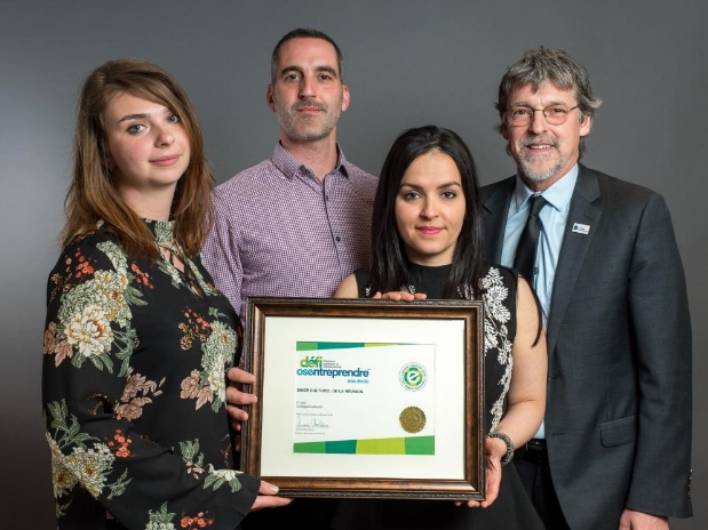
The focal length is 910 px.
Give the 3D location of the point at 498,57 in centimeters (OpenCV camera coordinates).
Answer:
(77, -111, 485)

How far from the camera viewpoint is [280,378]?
251 centimetres

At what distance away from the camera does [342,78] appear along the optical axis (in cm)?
395

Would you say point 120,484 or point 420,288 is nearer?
point 120,484

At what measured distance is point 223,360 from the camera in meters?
2.52

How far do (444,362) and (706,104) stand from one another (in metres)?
2.96

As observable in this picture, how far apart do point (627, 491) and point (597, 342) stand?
555mm

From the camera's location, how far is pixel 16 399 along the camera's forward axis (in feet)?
16.8

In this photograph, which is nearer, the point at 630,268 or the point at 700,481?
the point at 630,268

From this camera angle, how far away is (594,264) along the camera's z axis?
3.24m

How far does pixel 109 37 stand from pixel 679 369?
11.2 feet

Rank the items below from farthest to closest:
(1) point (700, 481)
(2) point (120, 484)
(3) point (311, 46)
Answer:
1. (1) point (700, 481)
2. (3) point (311, 46)
3. (2) point (120, 484)

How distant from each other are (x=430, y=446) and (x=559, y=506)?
951mm

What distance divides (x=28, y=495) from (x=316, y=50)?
3.09 metres

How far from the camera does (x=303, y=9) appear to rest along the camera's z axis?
4.90 meters

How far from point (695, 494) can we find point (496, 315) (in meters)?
2.68

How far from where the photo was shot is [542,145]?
11.2ft

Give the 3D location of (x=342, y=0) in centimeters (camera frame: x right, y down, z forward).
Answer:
(-6, -142, 489)

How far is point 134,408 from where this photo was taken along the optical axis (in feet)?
7.53

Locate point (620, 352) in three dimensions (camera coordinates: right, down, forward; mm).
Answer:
(965, 317, 3292)

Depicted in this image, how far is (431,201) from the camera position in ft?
9.39

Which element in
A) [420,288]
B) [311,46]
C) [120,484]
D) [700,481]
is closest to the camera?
[120,484]
